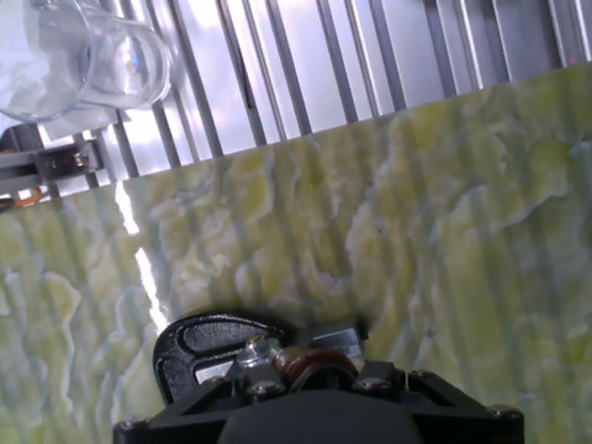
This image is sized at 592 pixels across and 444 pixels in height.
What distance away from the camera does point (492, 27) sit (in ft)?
1.37

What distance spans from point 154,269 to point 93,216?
0.07 m

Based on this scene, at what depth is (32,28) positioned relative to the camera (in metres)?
0.42

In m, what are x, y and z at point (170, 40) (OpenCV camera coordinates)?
(-0.105, -0.153, 0.475)

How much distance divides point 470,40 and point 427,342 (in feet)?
0.82

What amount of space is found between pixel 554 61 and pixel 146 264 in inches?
15.07

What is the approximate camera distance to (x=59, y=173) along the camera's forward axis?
49.8cm

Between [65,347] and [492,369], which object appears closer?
[492,369]

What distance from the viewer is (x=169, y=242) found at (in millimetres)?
508

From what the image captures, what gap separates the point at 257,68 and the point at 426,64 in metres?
0.14

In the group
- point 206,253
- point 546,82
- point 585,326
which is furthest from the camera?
point 206,253

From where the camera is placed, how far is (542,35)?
0.41m

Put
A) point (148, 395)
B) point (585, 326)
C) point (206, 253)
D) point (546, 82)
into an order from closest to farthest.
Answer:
1. point (546, 82)
2. point (585, 326)
3. point (206, 253)
4. point (148, 395)

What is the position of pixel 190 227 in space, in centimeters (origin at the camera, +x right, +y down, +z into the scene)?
(-9.3, 0.5, 50.1)

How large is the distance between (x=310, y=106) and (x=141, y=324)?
25.6cm

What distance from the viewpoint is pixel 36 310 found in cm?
55.0

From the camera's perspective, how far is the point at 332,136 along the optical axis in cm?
45.9

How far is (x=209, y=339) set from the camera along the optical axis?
19.80 inches

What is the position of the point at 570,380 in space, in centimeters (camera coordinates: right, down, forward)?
(22.8, 13.2, 45.4)

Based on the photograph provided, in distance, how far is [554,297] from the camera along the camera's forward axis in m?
0.44

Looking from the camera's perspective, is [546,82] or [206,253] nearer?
[546,82]

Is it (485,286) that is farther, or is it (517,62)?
(485,286)

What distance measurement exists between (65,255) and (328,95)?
11.25 inches
